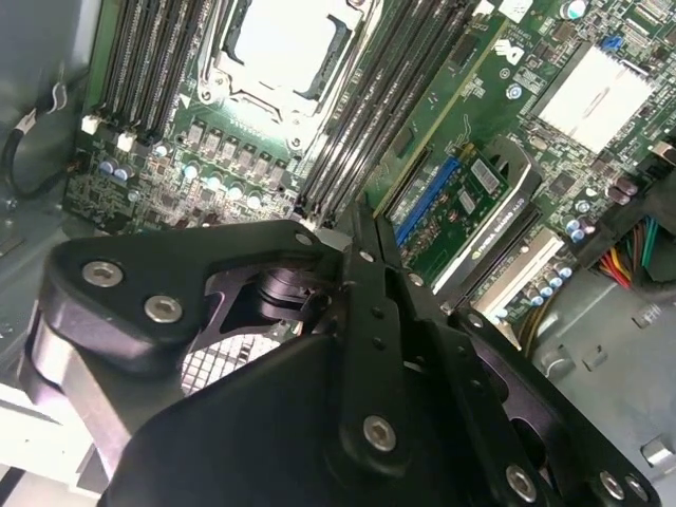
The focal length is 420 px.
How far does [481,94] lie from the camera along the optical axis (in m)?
0.229

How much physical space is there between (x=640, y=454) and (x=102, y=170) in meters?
0.337

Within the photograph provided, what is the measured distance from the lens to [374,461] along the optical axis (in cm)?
6.1

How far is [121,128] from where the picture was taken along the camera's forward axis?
0.234 metres

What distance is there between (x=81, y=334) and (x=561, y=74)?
245mm

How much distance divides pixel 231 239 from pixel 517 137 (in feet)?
0.653

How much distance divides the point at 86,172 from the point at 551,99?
0.910ft

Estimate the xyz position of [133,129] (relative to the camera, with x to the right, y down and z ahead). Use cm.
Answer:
(-11.5, -6.9, 23.6)

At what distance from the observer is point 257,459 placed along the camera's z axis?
2.37 inches

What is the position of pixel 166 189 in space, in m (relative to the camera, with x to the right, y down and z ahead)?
(-0.108, -0.039, 0.266)

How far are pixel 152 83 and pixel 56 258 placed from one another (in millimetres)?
192

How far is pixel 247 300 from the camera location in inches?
4.36

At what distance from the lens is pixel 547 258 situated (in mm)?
265

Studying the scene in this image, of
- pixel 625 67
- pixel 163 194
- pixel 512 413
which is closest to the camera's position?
pixel 512 413

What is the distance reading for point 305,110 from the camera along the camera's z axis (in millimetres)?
231

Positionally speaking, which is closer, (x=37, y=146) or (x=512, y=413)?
(x=512, y=413)

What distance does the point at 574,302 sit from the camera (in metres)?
0.279

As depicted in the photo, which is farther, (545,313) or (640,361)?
(545,313)

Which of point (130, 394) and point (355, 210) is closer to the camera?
point (130, 394)

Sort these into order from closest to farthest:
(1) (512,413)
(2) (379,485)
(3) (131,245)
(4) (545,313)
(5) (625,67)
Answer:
(2) (379,485) < (3) (131,245) < (1) (512,413) < (5) (625,67) < (4) (545,313)

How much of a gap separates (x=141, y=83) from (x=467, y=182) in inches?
7.35

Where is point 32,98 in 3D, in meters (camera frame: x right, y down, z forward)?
(-0.147, -0.073, 0.200)

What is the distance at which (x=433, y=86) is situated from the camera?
0.712 ft
